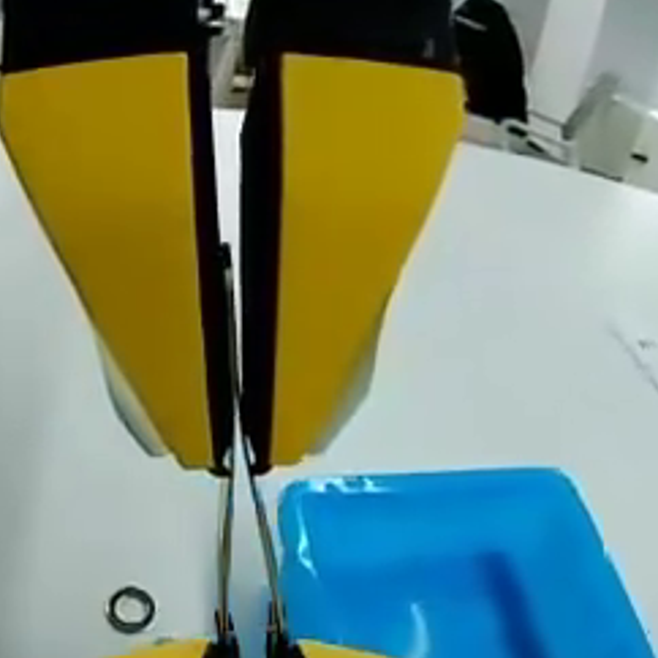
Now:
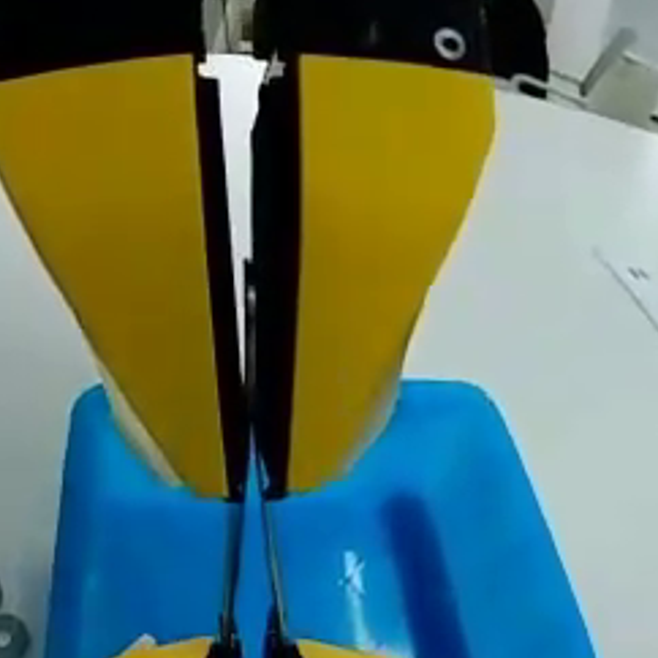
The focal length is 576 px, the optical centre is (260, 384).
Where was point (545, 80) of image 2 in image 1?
[527, 121]
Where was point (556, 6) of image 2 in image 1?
[539, 47]
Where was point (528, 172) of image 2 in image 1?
[544, 245]
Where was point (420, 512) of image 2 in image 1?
[504, 563]
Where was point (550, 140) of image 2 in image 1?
[557, 207]
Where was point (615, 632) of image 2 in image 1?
hidden
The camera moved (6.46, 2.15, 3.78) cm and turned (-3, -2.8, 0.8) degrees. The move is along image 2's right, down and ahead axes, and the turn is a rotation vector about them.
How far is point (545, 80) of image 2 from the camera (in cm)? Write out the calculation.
Same point in image 1: (527, 121)
Lens distortion: too large to triangulate
Estimated depth ≈ 182.8 cm
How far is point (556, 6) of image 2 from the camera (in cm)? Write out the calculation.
Same point in image 1: (539, 47)
Lens distortion: too large to triangulate
Estimated depth ≈ 314.3 cm
